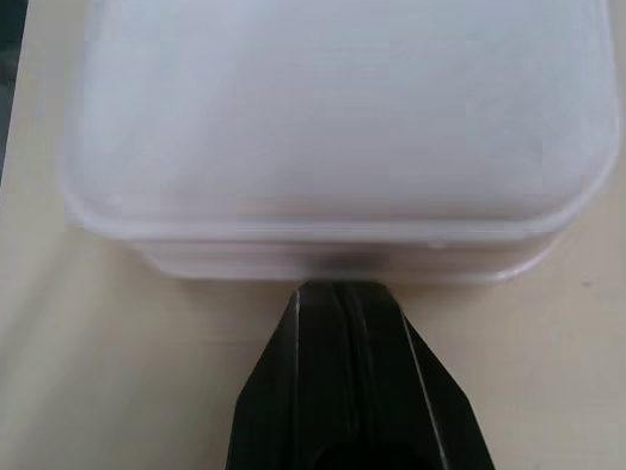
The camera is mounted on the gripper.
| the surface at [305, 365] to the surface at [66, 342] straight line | 3.3 in |
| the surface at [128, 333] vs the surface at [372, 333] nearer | the surface at [372, 333] |
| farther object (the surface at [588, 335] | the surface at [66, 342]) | the surface at [66, 342] |
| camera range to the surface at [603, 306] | 3.7 in |
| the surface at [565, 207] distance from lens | 2.8 in |
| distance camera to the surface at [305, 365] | 2.5 in |
